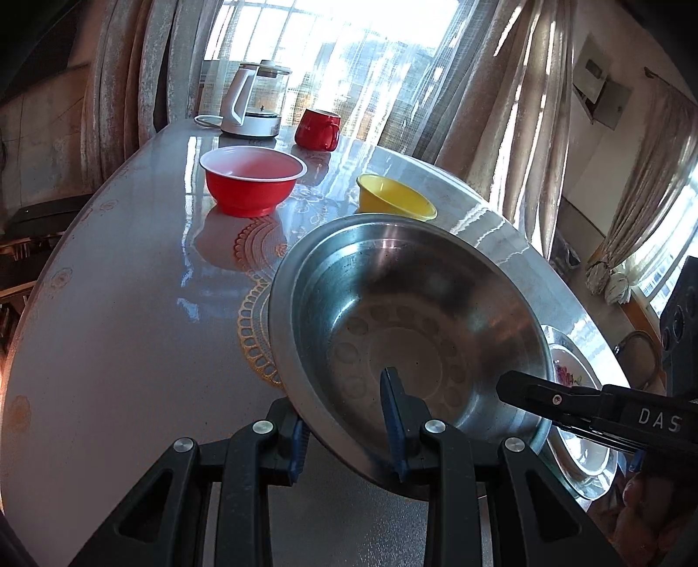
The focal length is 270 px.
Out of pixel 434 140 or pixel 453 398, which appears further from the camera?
pixel 434 140

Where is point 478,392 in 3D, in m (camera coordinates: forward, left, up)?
(0.169, -0.094, -0.064)

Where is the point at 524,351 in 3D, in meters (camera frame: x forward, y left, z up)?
(0.158, -0.126, -0.033)

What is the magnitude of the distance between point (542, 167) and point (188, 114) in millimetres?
1569

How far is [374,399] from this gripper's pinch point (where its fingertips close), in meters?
0.034

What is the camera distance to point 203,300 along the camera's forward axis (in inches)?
6.84

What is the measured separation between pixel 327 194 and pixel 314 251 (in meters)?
0.250

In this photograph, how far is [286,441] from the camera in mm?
75

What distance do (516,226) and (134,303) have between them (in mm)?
1437

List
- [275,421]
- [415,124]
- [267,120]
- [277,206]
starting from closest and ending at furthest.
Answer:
[275,421], [277,206], [267,120], [415,124]

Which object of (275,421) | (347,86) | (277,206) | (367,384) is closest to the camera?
(275,421)

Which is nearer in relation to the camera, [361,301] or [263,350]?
[263,350]

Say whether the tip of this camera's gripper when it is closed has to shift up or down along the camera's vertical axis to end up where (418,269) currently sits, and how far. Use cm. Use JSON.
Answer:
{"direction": "up", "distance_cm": 6.0}

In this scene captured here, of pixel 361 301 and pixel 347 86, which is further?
pixel 347 86

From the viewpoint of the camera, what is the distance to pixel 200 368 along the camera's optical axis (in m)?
0.141

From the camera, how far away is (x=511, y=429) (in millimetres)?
126

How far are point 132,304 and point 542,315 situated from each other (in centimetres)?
51.4

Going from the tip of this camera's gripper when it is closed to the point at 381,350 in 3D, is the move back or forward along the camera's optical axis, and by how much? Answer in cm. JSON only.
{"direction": "forward", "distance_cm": 4.3}

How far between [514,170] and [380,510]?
4.153 ft

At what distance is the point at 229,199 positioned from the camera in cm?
22.7

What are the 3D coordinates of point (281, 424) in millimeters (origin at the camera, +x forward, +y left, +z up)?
(83, 22, -41)

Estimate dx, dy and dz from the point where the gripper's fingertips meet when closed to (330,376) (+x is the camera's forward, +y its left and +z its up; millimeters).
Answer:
(22, 10, -7)

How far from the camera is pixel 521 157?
2.785 ft

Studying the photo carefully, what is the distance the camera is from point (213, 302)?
0.176m

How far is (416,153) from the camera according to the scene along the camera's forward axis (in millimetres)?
1054

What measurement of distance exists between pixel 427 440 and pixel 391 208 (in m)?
0.273

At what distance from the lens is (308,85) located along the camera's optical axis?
0.762 metres
